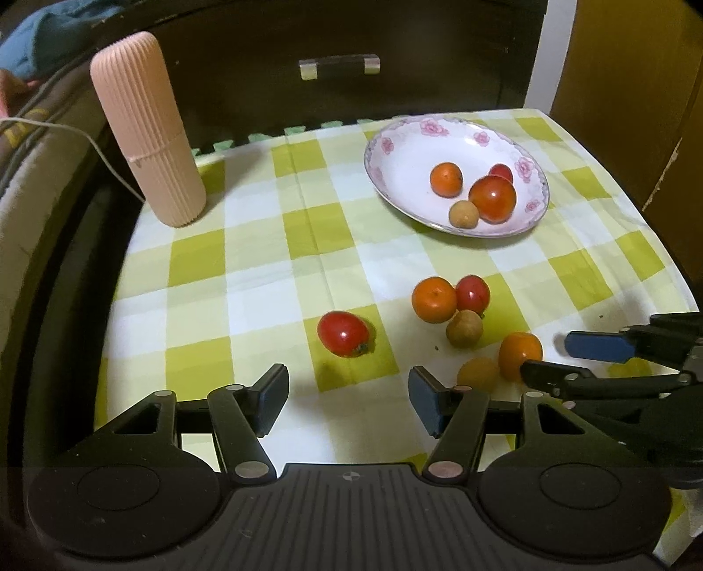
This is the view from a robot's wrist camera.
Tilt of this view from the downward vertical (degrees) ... 33°
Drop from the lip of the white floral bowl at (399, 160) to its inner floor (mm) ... 29 millimetres
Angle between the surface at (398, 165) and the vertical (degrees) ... 73°
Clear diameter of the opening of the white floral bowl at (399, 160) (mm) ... 170 millimetres
